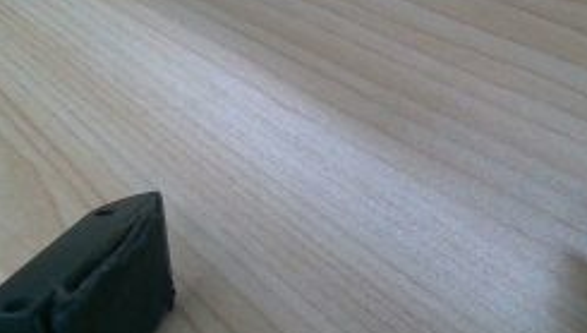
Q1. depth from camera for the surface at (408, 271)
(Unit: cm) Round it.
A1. 10

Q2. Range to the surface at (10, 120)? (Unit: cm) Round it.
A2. 13

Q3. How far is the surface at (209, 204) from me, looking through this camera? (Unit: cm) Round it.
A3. 11

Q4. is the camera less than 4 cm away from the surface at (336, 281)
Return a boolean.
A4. False

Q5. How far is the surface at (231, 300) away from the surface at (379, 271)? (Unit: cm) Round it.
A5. 3

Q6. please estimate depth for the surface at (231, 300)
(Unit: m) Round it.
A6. 0.10

